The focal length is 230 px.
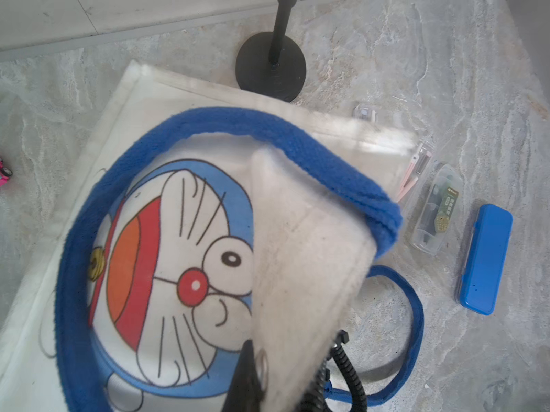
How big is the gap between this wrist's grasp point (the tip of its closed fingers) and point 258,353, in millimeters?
14

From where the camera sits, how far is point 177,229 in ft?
0.422

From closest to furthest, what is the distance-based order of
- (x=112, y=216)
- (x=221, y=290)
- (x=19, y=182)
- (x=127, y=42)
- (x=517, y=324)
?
1. (x=221, y=290)
2. (x=112, y=216)
3. (x=19, y=182)
4. (x=127, y=42)
5. (x=517, y=324)

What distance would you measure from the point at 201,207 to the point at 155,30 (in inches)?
14.64

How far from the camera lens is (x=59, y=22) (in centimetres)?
32.1

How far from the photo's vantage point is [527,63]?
470mm

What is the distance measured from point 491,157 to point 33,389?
0.628 meters

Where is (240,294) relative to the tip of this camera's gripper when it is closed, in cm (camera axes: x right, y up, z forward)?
(-1.0, 1.0, 2.4)

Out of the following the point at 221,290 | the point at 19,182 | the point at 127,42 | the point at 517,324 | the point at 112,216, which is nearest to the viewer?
the point at 221,290

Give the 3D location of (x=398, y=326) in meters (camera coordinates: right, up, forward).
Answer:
(0.180, -0.166, 0.351)

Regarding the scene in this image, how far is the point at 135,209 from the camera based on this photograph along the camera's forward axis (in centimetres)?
13.5

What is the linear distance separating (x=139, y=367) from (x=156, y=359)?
0.42 inches

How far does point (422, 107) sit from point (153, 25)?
0.455m

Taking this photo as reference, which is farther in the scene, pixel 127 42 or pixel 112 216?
pixel 127 42

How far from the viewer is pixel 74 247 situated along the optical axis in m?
0.130

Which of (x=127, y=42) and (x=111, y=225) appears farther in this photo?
(x=127, y=42)

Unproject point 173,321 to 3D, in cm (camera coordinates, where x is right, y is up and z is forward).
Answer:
(-5.4, -5.7, 11.6)

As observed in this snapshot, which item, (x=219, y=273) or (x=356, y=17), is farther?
(x=356, y=17)

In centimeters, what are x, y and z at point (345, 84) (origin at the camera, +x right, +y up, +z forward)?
(11.3, 18.7, 39.6)

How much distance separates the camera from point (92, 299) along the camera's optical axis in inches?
4.97

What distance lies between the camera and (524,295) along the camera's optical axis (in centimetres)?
39.7

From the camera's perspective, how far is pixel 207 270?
0.399 feet

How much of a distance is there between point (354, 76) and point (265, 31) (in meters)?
0.162

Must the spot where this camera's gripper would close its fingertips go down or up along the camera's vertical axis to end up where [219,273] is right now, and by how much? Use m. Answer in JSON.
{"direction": "up", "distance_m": 0.019}

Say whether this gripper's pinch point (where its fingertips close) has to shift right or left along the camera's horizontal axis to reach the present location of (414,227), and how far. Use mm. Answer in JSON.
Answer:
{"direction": "right", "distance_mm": 220}

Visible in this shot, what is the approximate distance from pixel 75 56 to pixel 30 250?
27.1cm

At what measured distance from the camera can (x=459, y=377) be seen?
356mm
